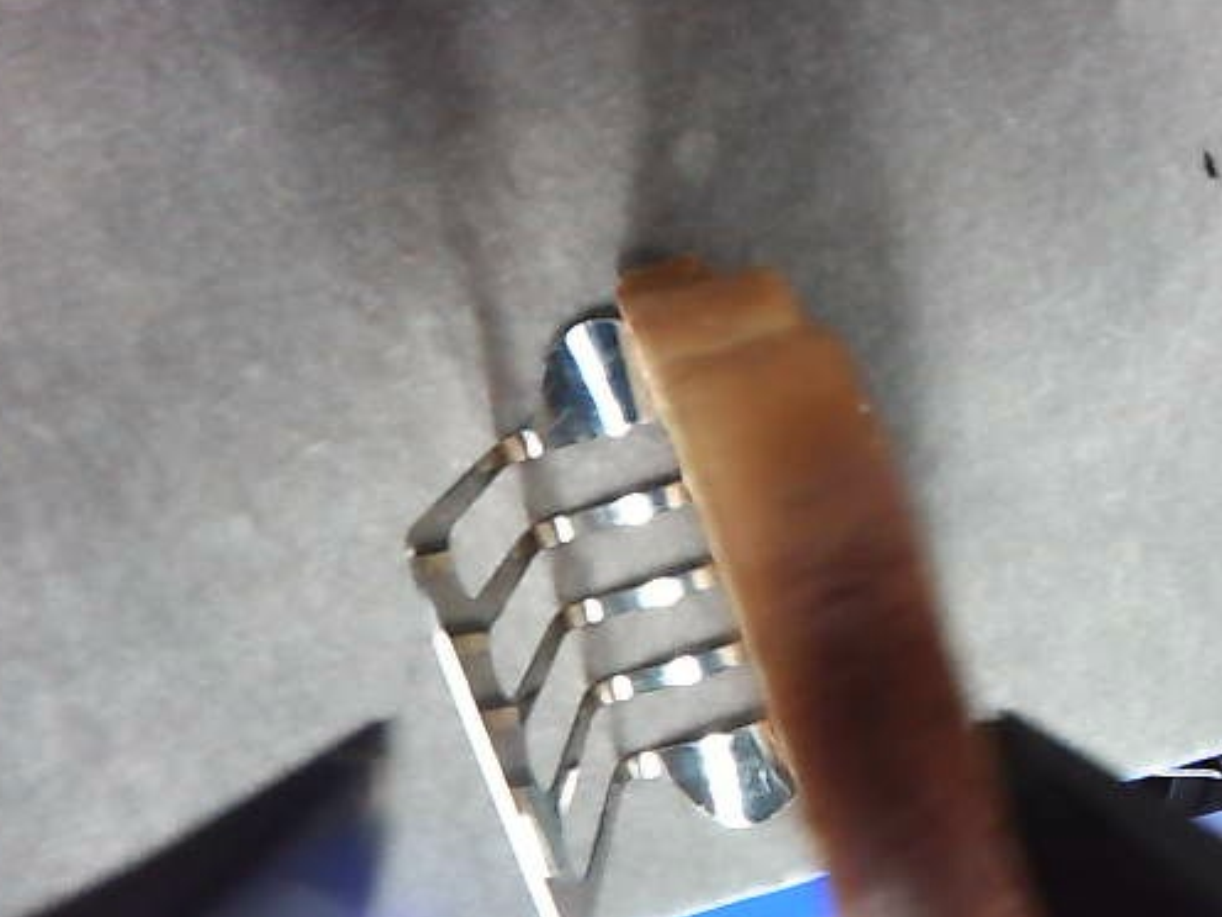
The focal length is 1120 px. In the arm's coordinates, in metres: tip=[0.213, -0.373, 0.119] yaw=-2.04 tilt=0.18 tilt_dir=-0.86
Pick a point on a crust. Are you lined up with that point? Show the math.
Crust: at (797, 548)
Spot straight below the gripper: (655, 556)
Offset right in the picture ≈ 0.007 m
Offset up in the picture ≈ 0.030 m
Picture right, in the arm's axes = (cos(yaw), sin(yaw)) = (cos(-2.04), sin(-2.04)) = (-0.452, -0.892)
Picture up, in the arm's axes = (-sin(yaw), cos(yaw)) = (0.892, -0.452)
Move = offset right × picture right + offset up × picture up = 0.007 × (-0.452, -0.892) + 0.030 × (0.892, -0.452) = (0.024, -0.020) m
Target = tip + move = (0.213, -0.373) + (0.024, -0.020) = (0.237, -0.393) m
Distance to move = √(0.024² + (-0.020)²) = 0.031 m
Lined up (within 0.02 m)? 0.031 ≥ 0.02, so no
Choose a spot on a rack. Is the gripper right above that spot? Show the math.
Rack: at (673, 671)
Spot straight below the gripper: (655, 556)
Offset right in the picture ≈ 0.003 m
Offset up in the picture ≈ -0.026 m
Picture right, in the arm's axes = (cos(yaw), sin(yaw)) = (cos(-2.04), sin(-2.04)) = (-0.452, -0.892)
Picture up, in the arm's axes = (-sin(yaw), cos(yaw)) = (0.892, -0.452)
Move = offset right × picture right + offset up × picture up = 0.003 × (-0.452, -0.892) + (-0.026) × (0.892, -0.452) = (-0.025, 0.009) m
Target = tip + move = (0.213, -0.373) + (-0.025, 0.009) = (0.188, -0.364) m
Distance to move = √((-0.025)² + 0.009²) = 0.027 m
Lined up (within 0.02 m)? 0.027 ≥ 0.02, so no
